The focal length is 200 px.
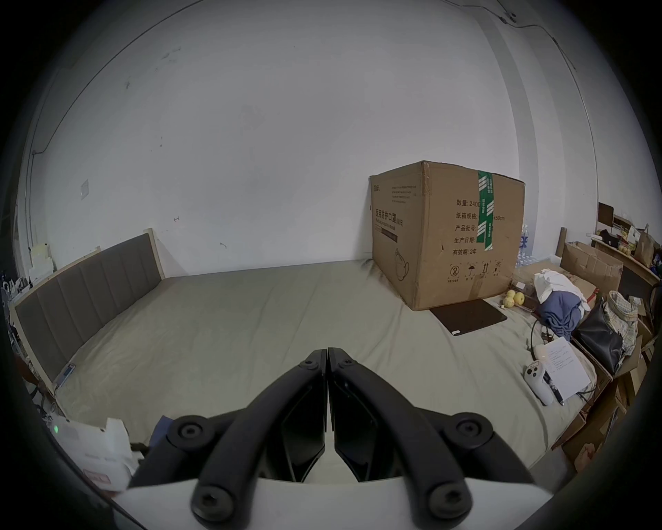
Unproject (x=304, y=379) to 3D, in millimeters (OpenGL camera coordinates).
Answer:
(-11, -48, -74)

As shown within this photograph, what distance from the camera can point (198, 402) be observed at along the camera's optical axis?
0.31 m

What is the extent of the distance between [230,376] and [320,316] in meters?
0.35

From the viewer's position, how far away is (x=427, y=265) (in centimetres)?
58.5

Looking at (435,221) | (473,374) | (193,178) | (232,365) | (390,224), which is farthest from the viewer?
(193,178)

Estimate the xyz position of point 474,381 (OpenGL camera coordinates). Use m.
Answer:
(0.338, -0.272, -0.328)

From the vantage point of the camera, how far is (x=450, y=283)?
0.61 meters

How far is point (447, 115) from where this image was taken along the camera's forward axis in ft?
2.96

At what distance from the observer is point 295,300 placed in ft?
2.50

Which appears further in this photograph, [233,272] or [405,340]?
[233,272]

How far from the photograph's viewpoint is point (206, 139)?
0.86m

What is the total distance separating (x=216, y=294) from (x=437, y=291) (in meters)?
0.96

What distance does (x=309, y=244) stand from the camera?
1156 millimetres

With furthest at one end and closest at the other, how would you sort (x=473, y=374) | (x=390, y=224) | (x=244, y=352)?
(x=390, y=224) > (x=244, y=352) > (x=473, y=374)

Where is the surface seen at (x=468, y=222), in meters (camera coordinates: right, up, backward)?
(0.455, 0.143, -0.536)

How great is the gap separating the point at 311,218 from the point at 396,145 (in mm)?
683

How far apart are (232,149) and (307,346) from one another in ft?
3.63

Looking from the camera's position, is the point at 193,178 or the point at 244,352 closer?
the point at 244,352

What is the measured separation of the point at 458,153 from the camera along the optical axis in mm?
1006

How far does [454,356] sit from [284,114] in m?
1.33

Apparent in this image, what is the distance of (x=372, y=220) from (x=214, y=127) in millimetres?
1135

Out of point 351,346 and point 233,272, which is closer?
point 351,346

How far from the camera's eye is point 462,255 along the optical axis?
22.67 inches
